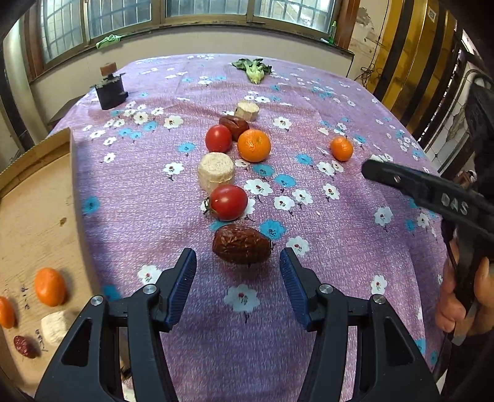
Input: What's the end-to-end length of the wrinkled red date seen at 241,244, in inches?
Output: 1.7in
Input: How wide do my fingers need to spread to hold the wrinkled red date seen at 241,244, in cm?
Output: 2.9cm
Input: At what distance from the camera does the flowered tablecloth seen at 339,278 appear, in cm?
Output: 14.1cm
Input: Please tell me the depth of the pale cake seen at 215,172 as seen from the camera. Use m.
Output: 0.159m
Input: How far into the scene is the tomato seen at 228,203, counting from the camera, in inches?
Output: 5.9in
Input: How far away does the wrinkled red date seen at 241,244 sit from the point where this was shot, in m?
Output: 0.133m
